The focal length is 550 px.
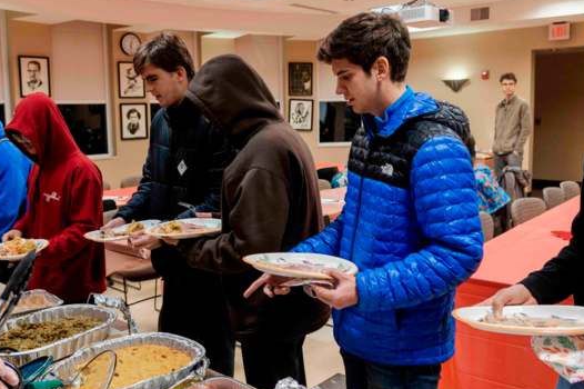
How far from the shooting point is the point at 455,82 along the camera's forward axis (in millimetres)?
9683

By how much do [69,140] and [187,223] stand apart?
24.8 inches

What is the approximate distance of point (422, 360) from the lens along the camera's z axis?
4.28ft

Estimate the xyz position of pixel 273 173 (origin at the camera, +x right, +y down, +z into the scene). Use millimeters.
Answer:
(-51, -57, 1519)

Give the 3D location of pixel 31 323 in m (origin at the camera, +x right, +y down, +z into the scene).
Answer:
(-0.74, 0.37, 1.59)

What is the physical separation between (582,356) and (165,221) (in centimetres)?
143

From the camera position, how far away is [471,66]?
9519mm

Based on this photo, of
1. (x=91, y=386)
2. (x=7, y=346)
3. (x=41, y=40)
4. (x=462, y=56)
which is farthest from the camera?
(x=462, y=56)

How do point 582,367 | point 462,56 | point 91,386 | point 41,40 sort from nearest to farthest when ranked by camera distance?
1. point 582,367
2. point 91,386
3. point 41,40
4. point 462,56

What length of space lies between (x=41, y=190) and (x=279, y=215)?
1080mm

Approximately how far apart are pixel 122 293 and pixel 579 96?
9.52 m

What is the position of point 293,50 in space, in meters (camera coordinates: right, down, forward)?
(0.03, -2.56, 9.74)

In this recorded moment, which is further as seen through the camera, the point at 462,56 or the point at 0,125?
the point at 462,56

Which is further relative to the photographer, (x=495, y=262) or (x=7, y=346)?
(x=495, y=262)

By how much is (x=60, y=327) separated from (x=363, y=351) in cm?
84

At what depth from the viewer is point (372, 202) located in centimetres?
134

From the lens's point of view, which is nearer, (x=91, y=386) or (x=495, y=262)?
(x=91, y=386)

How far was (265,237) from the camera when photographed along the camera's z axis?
4.98 feet

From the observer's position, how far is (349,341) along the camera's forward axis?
4.57 feet

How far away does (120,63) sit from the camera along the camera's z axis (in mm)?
8164

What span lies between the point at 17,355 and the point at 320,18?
839cm

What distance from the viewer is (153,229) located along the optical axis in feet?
5.83

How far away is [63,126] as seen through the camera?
208 centimetres
